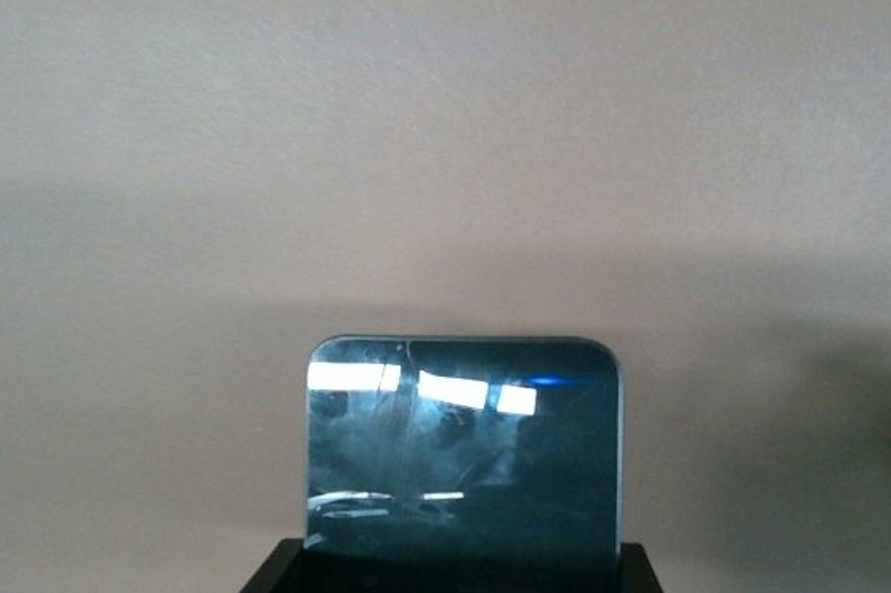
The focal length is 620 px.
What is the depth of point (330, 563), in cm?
14.5
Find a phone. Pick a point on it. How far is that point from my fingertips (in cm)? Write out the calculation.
Where the fingertips would meet: at (466, 566), depth ≈ 16.4 cm
Phone: at (462, 539), depth ≈ 14.3 cm
Ahead = object depth − fingertip depth = 14.3 − 16.4 = -2.1 cm
Right of the fingertips ≈ 0.0 cm
Down from the fingertips ≈ -1.4 cm
Distance = √(ahead² + right² + down²) = √((-2.1)² + 0.0² + (-1.4)²) = 2.5 cm
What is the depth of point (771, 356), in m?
0.213
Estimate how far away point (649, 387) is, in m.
0.217
